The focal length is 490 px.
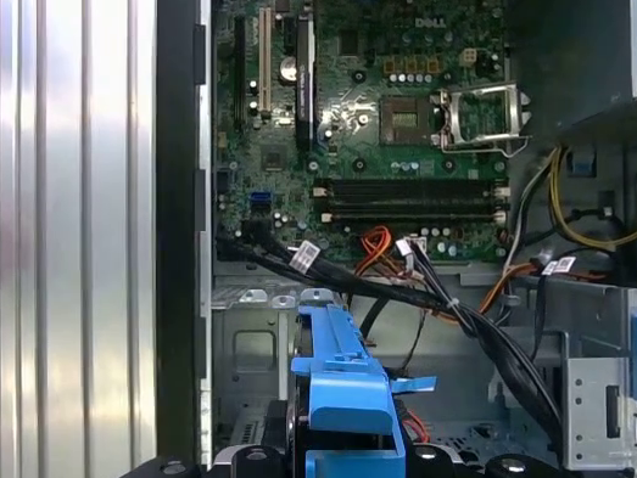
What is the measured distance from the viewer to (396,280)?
35.0cm

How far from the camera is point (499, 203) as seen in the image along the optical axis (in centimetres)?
39.4

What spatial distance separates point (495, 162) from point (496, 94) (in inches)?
2.28

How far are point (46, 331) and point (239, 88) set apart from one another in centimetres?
26.6

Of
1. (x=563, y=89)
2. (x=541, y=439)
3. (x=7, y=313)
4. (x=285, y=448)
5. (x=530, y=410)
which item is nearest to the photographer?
(x=285, y=448)

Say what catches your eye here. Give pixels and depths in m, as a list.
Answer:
- table (61,181): 0.409 m

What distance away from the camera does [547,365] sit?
0.41 m

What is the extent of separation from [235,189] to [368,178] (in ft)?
0.36

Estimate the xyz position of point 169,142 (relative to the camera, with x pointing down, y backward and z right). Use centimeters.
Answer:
(-4.9, -24.1, -7.5)

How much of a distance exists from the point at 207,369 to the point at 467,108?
0.989 ft

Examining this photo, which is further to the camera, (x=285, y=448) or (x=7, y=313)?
(x=7, y=313)

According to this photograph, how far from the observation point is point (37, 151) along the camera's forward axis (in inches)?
16.05

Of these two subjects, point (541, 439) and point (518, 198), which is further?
point (518, 198)

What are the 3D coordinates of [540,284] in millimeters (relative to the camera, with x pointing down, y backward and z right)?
(31, -341, 154)

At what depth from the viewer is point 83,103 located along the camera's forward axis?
0.41m

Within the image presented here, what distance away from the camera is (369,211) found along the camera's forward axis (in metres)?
0.39

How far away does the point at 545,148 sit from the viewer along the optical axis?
1.344 feet

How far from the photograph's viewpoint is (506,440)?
40.6 centimetres
